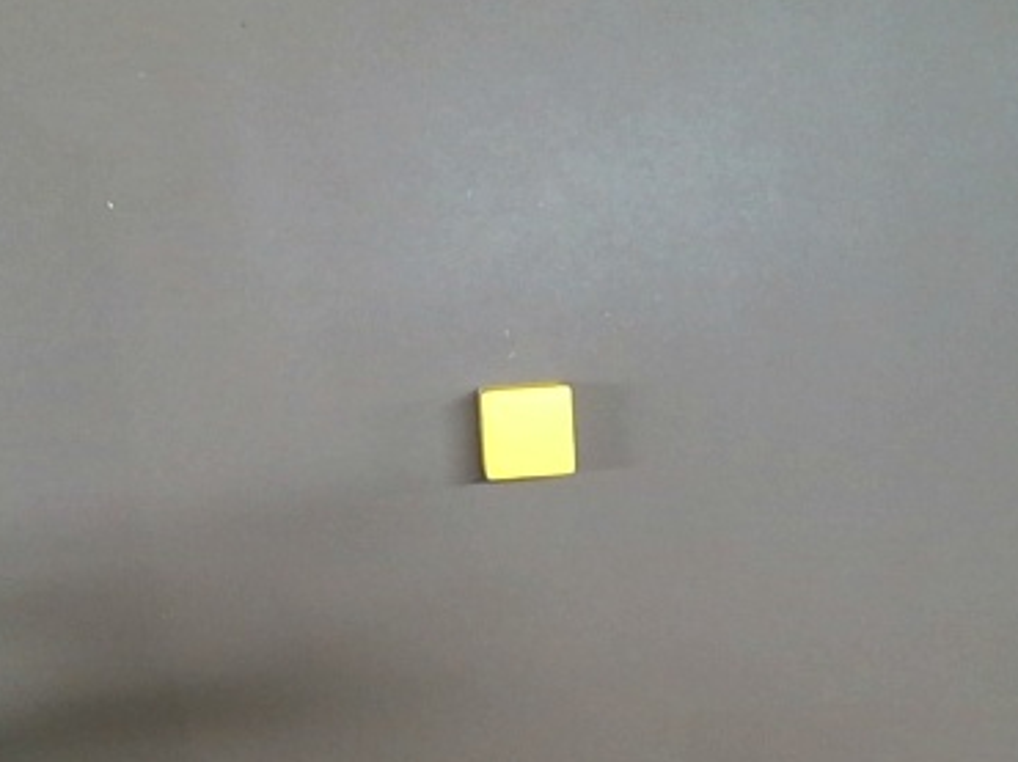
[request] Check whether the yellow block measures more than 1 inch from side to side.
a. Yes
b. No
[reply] a.
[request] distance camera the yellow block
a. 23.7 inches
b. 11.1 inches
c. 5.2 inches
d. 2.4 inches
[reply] a.
